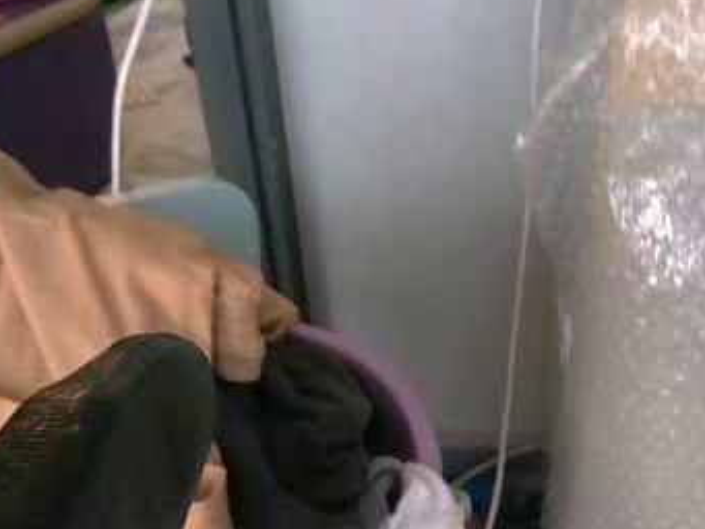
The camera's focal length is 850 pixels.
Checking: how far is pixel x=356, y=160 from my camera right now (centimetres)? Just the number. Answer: 98.3
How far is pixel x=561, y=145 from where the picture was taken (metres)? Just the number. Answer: 0.413
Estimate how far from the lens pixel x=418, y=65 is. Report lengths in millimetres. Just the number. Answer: 928
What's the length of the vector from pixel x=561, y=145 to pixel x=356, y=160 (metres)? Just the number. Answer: 0.582
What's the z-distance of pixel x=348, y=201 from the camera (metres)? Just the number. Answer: 1.005
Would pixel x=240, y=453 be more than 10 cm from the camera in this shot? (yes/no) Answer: yes
